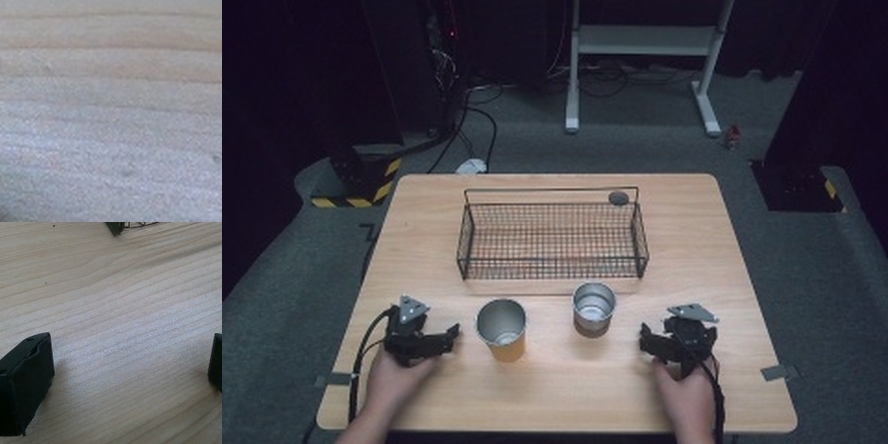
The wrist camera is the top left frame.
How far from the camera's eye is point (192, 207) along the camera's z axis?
10.2cm

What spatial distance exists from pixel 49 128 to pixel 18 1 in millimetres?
41

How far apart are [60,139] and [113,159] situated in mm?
13

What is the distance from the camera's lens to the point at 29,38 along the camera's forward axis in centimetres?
12.8

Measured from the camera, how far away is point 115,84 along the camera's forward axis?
12.0 centimetres

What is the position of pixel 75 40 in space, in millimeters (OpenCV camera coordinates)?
(-9, -18, 127)

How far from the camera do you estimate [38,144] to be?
112mm

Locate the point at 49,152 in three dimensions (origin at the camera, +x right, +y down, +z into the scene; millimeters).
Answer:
(-14, 10, 111)

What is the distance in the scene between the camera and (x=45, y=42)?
0.416ft

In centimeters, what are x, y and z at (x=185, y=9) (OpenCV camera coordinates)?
(2.0, -2.7, 13.1)

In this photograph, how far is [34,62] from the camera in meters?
0.124

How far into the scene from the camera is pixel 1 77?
0.122m

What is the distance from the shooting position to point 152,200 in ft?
0.340

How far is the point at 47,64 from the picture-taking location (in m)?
0.123
